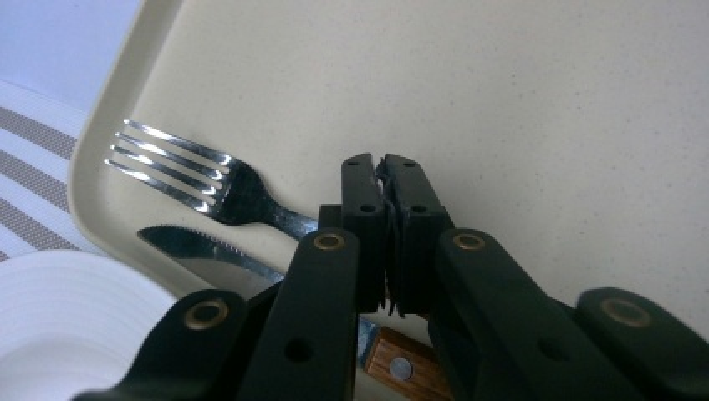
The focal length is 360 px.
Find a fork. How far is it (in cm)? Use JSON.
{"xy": [229, 196], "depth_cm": 13.2}
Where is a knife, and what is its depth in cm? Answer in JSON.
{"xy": [395, 358], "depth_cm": 9.5}
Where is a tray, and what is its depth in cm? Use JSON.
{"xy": [540, 101], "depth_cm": 10.4}
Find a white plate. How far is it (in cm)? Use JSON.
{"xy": [82, 306], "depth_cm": 11.4}
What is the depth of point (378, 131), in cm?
12.0
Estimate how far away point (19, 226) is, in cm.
18.1
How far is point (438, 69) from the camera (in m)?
0.12
